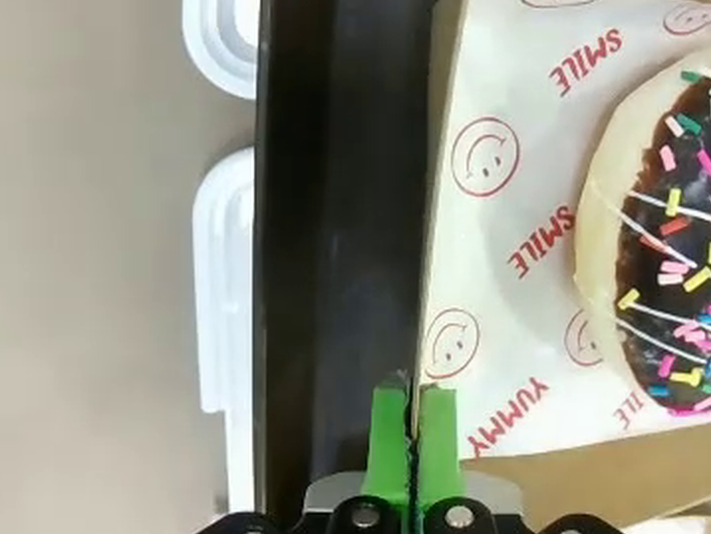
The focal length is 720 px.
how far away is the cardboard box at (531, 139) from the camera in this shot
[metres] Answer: 0.149 meters
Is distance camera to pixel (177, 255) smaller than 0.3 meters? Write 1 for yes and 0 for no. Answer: 0
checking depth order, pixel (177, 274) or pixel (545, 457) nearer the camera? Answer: Pixel (545, 457)
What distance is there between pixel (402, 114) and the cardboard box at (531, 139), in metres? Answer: 0.041 meters
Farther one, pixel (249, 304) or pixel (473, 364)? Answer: Pixel (249, 304)
